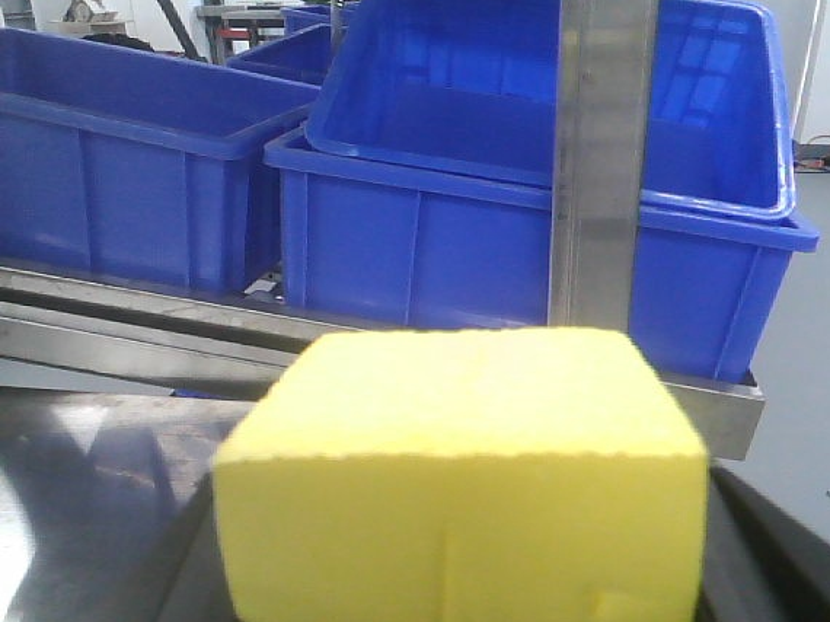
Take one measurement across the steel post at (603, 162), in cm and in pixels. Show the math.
True size ≈ 6.1 cm
Edges: (555, 159), (642, 165)
Apparent size = √((642 - 555)² + (165 - 159)²) = 87 px
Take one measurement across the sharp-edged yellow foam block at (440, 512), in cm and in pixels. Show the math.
True size ≈ 5.3 cm
Edges: (217, 512), (705, 512)
Apparent size = 705 - 217 = 488 px
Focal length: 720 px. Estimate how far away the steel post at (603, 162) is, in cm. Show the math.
Distance from the camera = focal length × true size / apparent size = 720 × 6.1 / 87 = 50.5 cm
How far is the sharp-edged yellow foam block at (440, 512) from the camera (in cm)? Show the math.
Distance from the camera = focal length × true size / apparent size = 720 × 5.3 / 488 = 7.8 cm
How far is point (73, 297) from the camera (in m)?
0.66
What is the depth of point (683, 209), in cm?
59.7
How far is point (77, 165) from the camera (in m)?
0.64
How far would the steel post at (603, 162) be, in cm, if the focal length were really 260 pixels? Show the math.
Distance from the camera = focal length × true size / apparent size = 260 × 6.1 / 87 = 18.2 cm
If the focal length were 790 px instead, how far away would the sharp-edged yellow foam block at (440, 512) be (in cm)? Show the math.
Distance from the camera = focal length × true size / apparent size = 790 × 5.3 / 488 = 8.6 cm
